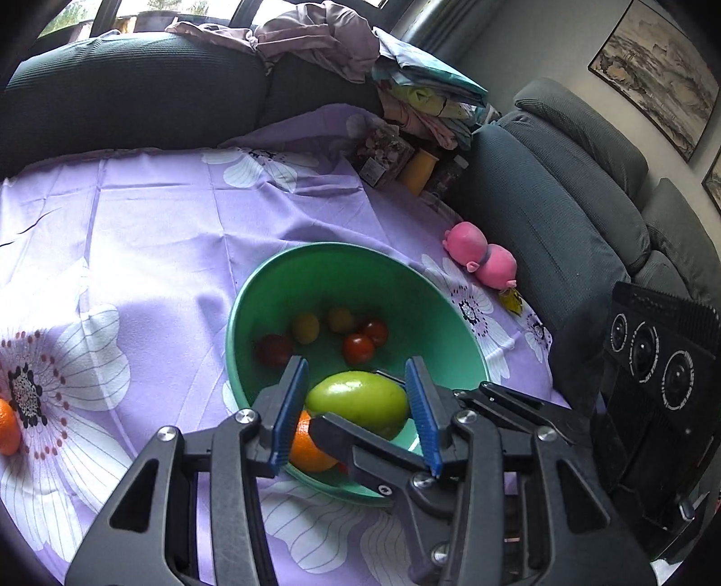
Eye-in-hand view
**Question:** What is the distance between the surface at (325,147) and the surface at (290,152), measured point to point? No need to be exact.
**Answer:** ~79 millimeters

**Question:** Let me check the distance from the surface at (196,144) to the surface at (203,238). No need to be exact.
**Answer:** ~270 millimeters

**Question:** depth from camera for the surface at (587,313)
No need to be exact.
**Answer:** ~435 millimeters

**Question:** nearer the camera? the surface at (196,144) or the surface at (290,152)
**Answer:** The surface at (196,144)

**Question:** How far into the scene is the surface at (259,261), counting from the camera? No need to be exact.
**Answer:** ~264 millimeters

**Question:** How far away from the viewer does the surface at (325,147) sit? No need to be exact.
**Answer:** ~510 millimeters

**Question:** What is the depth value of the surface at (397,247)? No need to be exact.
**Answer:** ~431 millimeters

